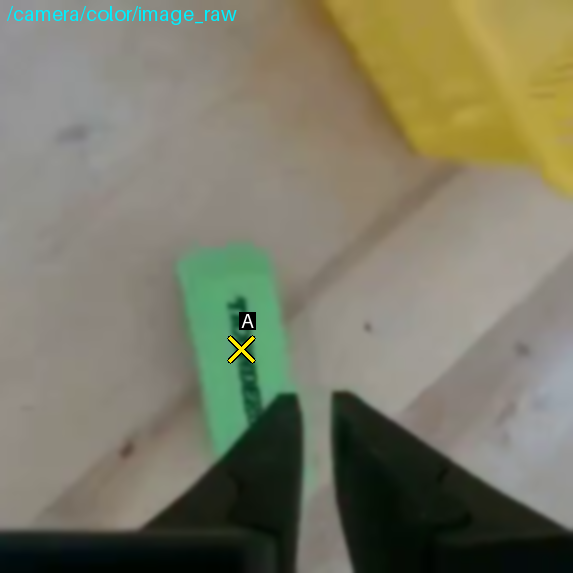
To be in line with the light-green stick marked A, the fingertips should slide 0.014 m to the left.
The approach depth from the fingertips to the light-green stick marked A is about 0.023 m.
